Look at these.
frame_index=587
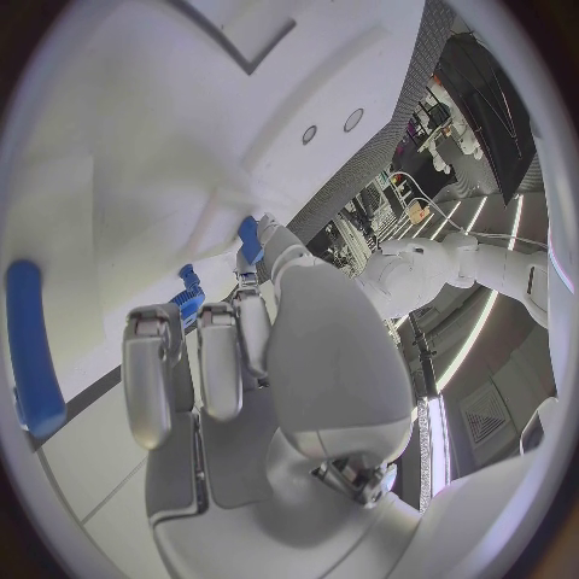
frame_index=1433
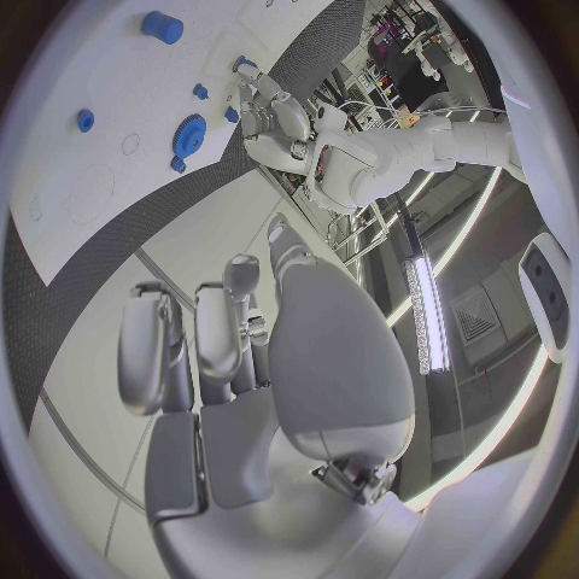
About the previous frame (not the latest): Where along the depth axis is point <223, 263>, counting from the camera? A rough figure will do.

194 mm

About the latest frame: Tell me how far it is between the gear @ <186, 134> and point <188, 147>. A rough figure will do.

19 mm

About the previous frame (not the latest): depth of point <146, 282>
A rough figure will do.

97 mm

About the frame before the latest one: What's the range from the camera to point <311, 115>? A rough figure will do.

81 mm

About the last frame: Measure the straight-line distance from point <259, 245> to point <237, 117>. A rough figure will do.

1137 mm

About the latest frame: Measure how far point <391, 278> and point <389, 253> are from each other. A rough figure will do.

429 mm

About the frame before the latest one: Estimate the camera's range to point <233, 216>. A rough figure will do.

126 mm

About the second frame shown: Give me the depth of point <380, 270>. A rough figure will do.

2798 mm

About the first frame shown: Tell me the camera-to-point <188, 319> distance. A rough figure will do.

175 mm

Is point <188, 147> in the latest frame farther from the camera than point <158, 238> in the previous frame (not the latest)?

yes

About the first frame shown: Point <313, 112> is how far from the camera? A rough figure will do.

80 mm

